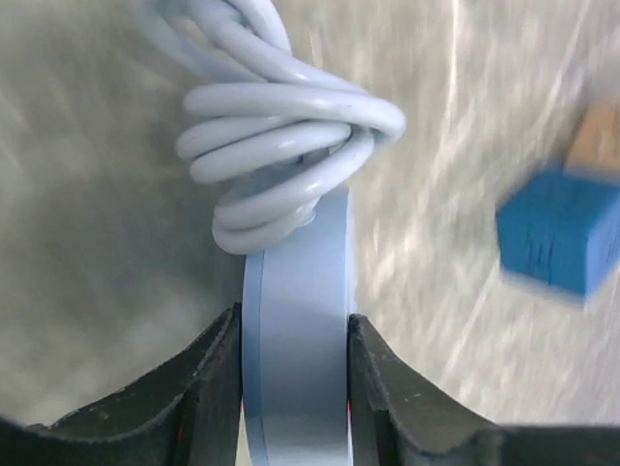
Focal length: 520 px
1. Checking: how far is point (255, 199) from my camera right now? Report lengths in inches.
4.9 inches
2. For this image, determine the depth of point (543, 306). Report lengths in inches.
16.6 inches
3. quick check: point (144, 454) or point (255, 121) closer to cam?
Point (144, 454)
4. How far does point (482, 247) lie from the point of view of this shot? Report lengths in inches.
13.1 inches
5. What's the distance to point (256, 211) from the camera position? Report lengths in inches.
4.9 inches
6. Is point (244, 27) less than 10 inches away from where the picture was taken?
Yes
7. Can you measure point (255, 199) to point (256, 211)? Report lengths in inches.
0.1 inches
